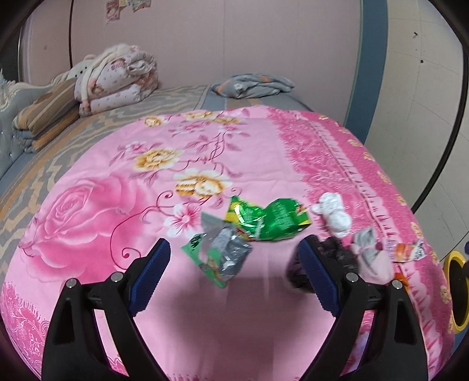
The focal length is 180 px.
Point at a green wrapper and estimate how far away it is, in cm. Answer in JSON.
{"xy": [284, 217], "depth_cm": 20.0}
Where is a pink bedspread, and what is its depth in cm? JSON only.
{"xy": [144, 185], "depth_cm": 29.7}
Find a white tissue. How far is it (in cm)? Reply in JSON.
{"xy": [329, 207], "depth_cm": 24.1}
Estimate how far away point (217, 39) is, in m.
1.082
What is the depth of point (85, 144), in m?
0.582
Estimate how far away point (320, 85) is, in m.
1.283
